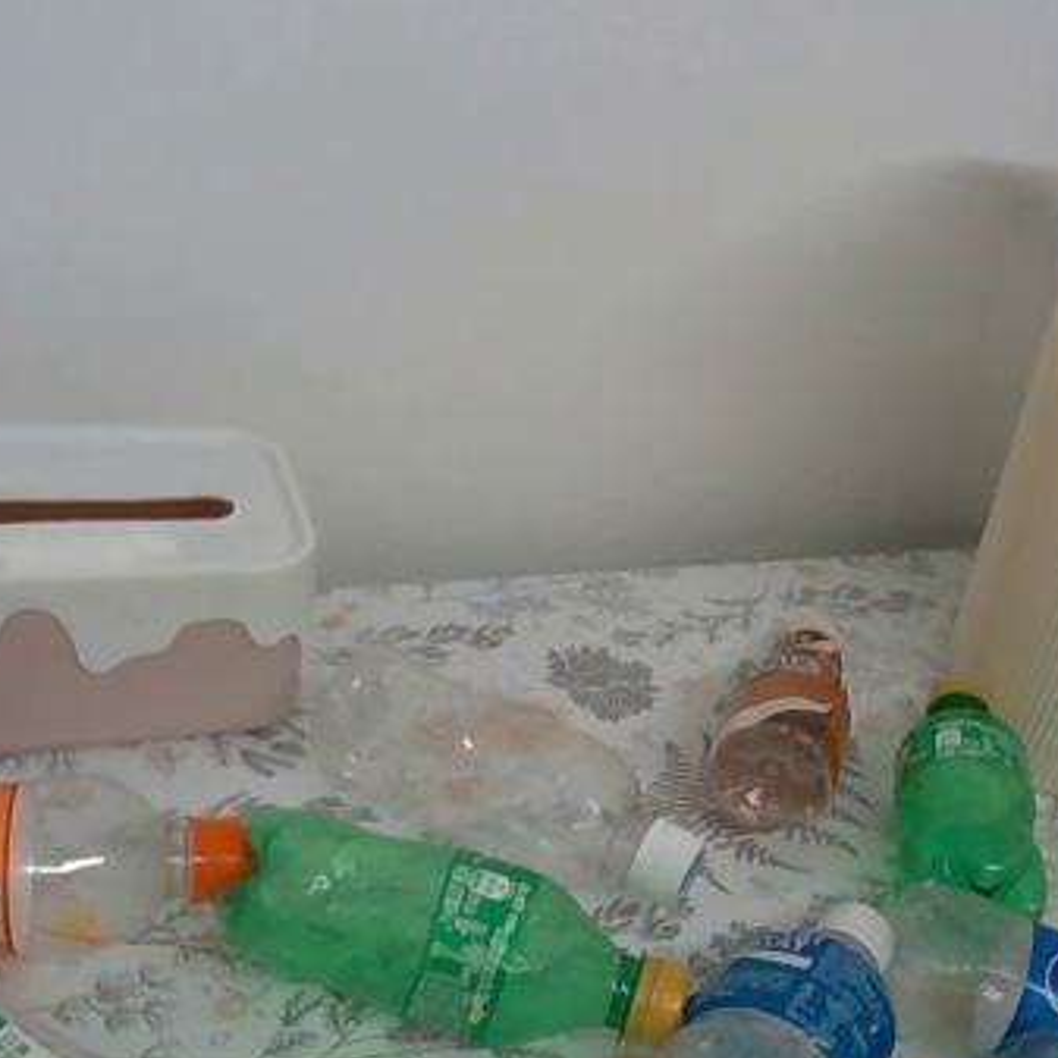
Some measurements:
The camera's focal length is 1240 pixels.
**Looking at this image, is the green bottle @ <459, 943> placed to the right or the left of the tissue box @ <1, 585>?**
right

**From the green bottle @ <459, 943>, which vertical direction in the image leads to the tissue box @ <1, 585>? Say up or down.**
up

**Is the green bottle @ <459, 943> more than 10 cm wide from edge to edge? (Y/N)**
N

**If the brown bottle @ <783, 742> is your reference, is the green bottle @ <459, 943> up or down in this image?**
down

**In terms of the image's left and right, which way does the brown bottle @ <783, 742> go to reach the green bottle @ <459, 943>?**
left

